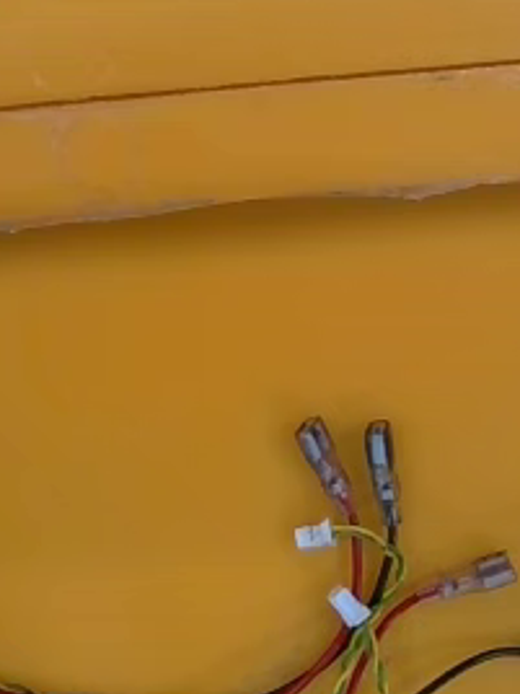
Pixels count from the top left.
Looking through the camera, pixel (500, 242) is about 8.4 inches away.
The distance from pixel (192, 545) to pixel (254, 6) is 4.9 inches.
Checking pixel (291, 348) against pixel (254, 6), the one with less depth is pixel (254, 6).
